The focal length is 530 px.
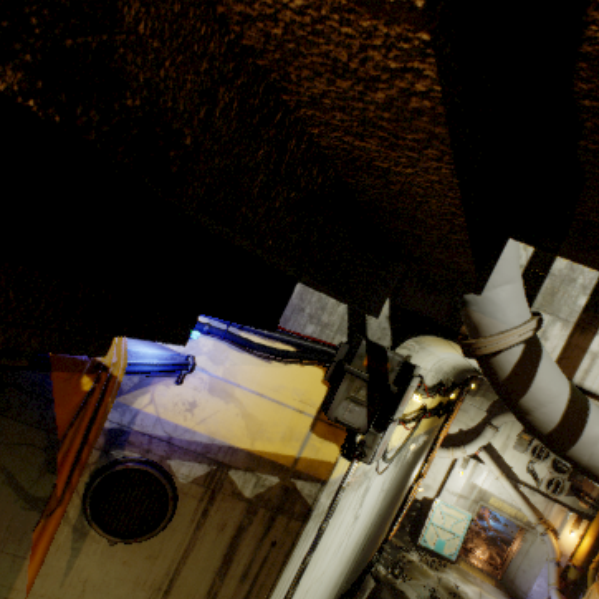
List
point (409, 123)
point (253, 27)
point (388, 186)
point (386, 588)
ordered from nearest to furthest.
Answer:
point (253, 27)
point (409, 123)
point (388, 186)
point (386, 588)

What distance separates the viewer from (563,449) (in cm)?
391

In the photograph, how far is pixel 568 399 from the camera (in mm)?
3906

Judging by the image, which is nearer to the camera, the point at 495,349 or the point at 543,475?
the point at 495,349

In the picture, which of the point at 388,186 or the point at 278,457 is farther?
the point at 278,457

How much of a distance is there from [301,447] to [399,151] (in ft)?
14.8

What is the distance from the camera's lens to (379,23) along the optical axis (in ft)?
1.92

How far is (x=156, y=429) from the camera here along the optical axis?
4.80 m

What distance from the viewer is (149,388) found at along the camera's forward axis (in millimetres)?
4759

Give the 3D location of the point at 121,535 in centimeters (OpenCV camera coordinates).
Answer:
(-165, 220, 476)

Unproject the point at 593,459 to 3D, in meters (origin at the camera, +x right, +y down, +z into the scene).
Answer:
(2.18, 1.20, 3.80)

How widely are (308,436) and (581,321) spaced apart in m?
2.67

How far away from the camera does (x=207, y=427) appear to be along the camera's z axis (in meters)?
4.89

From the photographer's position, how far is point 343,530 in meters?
7.54

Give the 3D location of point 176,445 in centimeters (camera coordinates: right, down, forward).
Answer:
(-114, 138, 485)

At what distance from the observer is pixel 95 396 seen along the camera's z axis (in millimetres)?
3718

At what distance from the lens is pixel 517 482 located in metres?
20.2

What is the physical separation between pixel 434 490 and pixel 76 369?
2078cm

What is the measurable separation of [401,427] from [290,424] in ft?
12.1

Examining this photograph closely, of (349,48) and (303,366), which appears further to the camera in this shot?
(303,366)

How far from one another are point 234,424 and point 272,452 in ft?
1.56

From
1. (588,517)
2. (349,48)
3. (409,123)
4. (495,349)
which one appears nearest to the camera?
(349,48)

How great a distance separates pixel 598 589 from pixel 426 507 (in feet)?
21.8
